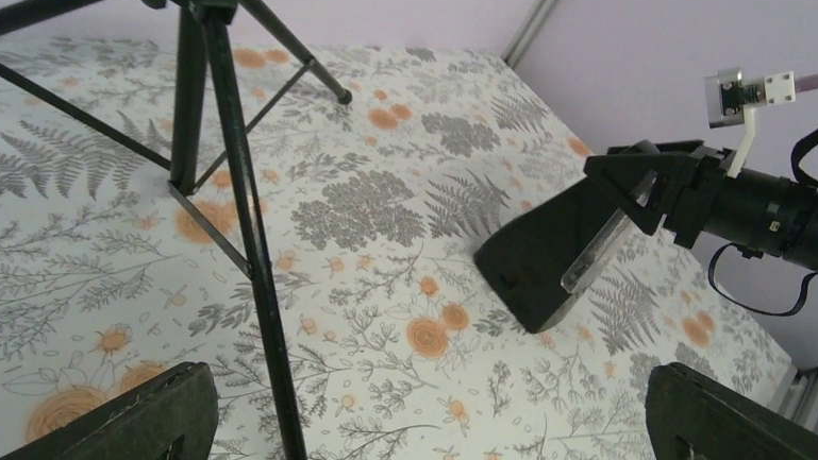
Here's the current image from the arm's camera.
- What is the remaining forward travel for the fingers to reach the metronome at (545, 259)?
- 32.2 cm.
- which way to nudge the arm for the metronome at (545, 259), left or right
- Right.
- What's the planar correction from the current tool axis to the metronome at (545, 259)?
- Right: 11.3 cm, then down: 15.3 cm.
